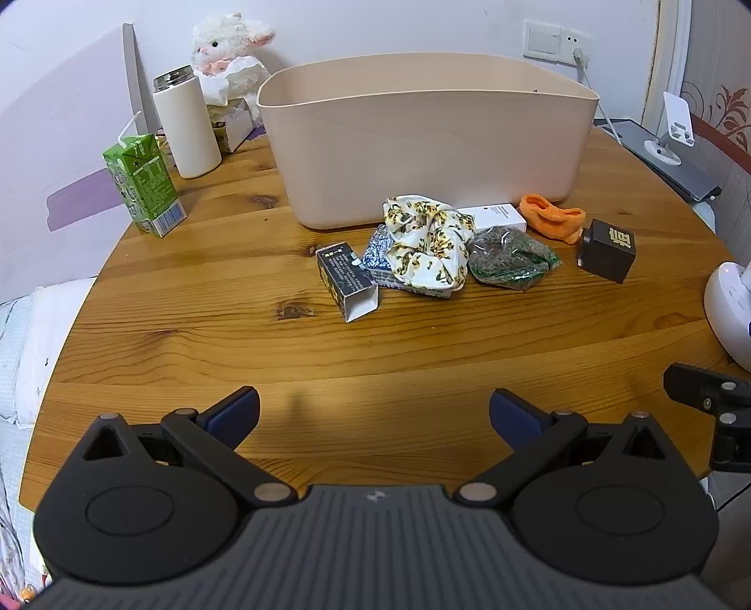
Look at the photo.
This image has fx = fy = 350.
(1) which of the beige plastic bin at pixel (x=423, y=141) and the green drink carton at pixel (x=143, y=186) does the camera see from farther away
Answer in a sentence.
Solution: I'd go with the green drink carton.
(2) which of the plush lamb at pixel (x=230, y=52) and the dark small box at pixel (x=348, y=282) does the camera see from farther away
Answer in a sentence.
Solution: I'd go with the plush lamb.
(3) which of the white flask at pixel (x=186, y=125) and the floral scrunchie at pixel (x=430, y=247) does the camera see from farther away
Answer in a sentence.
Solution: I'd go with the white flask.
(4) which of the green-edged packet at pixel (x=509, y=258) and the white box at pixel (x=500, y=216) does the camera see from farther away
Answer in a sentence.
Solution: I'd go with the white box.
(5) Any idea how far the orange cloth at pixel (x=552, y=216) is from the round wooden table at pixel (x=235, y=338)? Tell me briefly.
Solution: About 25.6 cm, straight-line.
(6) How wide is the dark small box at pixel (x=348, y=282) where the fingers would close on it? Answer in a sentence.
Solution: That'd be about 2.6 cm.
